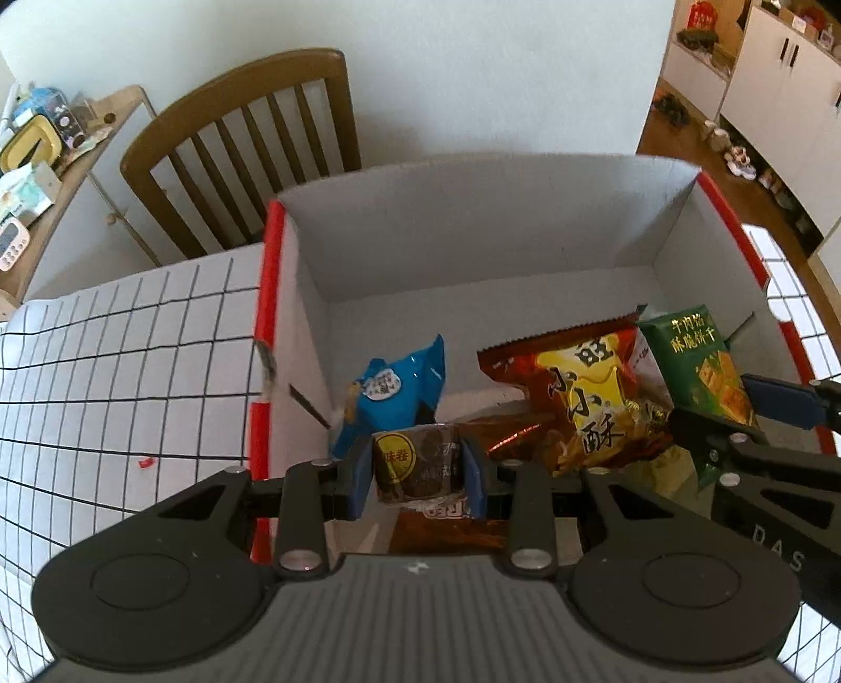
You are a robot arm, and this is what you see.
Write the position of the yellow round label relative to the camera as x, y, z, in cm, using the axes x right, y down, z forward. (-0.6, 3.6, 13.8)
